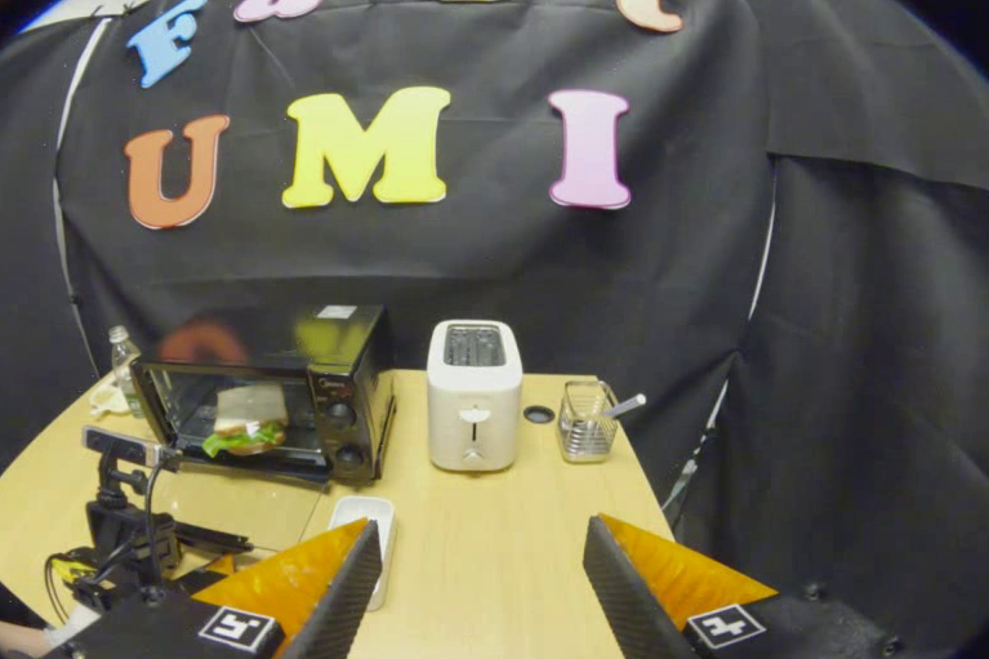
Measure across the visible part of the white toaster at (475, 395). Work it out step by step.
Physical size ≈ 11.2 cm
Endpoints: (428, 395), (520, 395)
Size in pixels = 520 - 428 = 92 px
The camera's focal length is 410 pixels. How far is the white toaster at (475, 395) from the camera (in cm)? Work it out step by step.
Distance from the camera = focal length * physical size / size in pixels = 410 * 11.2 / 92 = 49.9 cm
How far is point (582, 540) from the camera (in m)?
0.434
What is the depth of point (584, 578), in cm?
38.2
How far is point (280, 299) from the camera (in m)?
0.843
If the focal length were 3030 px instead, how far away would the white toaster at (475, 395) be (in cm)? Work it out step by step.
Distance from the camera = focal length * physical size / size in pixels = 3030 * 11.2 / 92 = 368.9 cm
